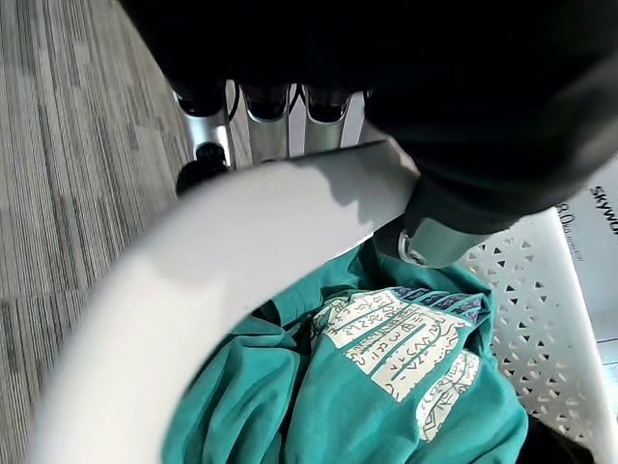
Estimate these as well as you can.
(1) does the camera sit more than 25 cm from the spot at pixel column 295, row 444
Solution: no
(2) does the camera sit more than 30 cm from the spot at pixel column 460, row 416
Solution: no
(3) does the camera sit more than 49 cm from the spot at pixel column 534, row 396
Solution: no
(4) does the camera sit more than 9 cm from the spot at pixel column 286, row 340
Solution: yes
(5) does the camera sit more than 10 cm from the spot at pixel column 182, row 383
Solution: no
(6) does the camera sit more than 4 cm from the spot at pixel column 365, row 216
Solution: yes
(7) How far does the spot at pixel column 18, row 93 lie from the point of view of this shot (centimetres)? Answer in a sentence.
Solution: The depth is 64.5 cm.
